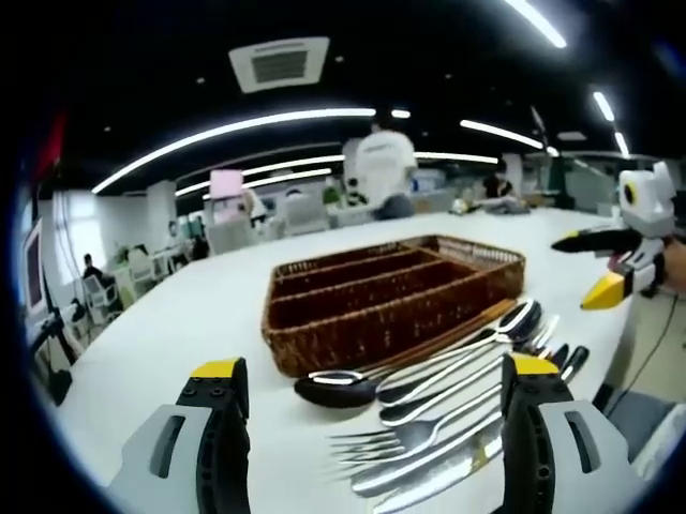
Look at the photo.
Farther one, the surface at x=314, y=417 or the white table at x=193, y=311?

the white table at x=193, y=311

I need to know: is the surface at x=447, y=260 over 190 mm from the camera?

yep

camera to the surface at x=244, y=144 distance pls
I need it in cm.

around 312.7 cm

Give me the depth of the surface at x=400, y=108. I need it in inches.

around 115.4 in

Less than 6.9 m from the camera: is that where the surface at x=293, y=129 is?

yep

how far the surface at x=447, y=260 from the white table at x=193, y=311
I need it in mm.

around 473 mm

